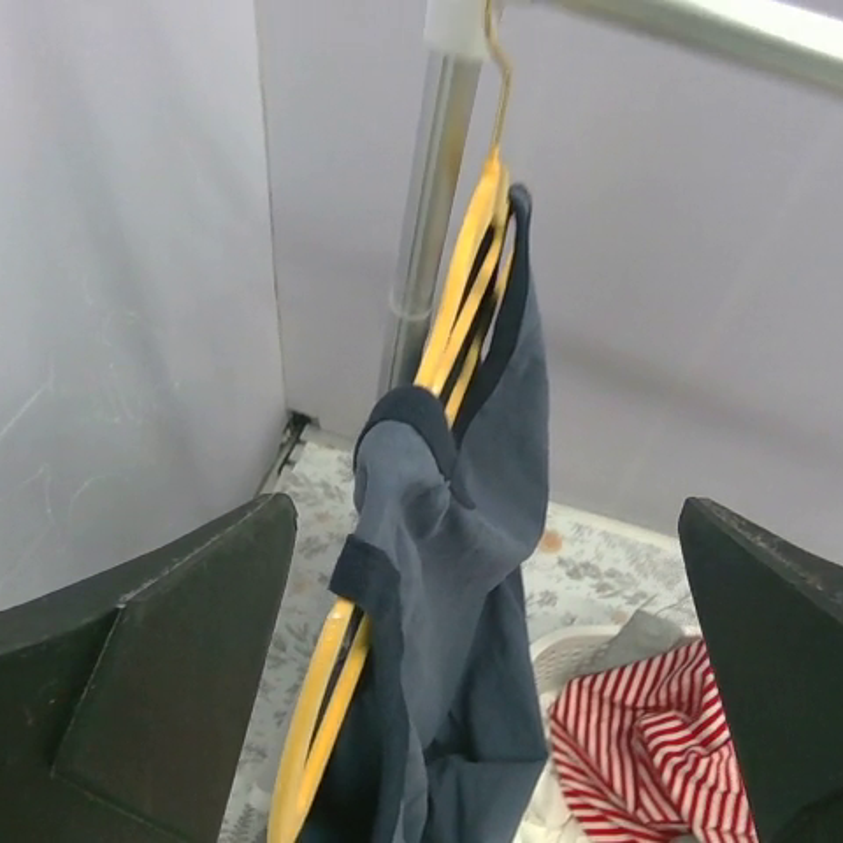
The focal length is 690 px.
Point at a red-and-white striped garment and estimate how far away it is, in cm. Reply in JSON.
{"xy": [643, 756], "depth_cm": 52.2}
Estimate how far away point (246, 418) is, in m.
0.645
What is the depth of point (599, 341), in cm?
60.1
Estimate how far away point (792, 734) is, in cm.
9.5
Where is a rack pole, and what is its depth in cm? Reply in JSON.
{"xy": [453, 78], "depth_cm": 25.6}
